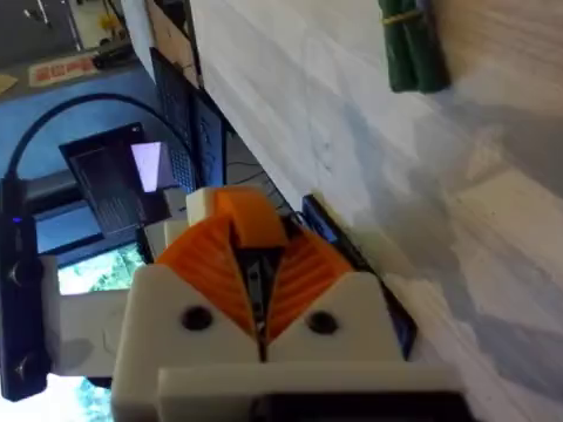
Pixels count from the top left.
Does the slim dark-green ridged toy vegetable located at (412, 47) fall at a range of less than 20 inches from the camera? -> yes
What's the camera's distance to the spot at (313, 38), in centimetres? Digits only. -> 38.9
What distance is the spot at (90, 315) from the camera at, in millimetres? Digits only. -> 287
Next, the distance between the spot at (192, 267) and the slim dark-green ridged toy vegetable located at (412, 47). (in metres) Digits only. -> 0.184
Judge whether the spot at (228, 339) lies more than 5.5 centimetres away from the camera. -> yes
